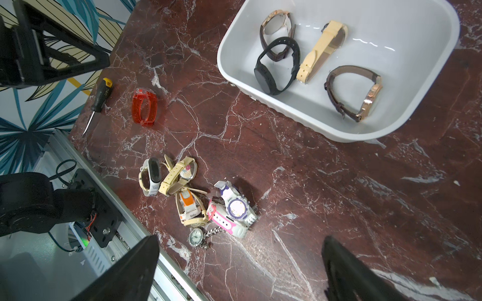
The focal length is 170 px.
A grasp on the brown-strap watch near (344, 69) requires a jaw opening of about seven centimetres.
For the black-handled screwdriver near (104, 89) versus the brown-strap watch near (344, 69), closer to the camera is the brown-strap watch.
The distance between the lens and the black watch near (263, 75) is twenty-four centimetres.
